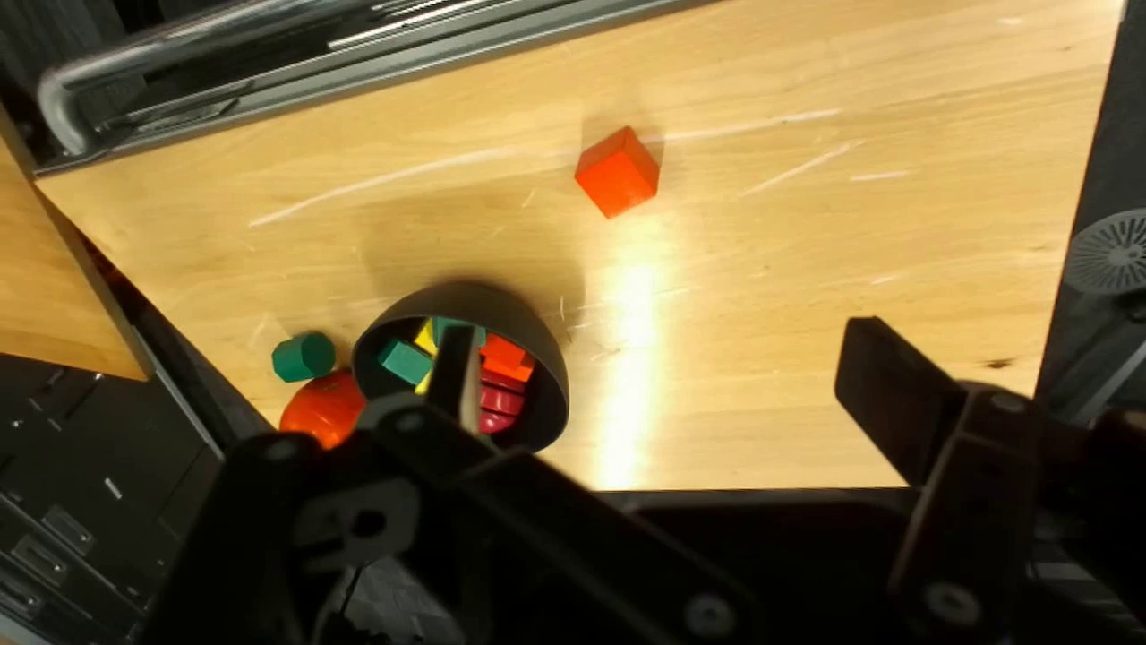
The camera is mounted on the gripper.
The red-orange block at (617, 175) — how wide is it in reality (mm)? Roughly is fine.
45 mm
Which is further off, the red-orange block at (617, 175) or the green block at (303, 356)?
The green block
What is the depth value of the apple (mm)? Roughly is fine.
592 mm
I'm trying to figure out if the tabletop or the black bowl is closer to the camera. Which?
The tabletop
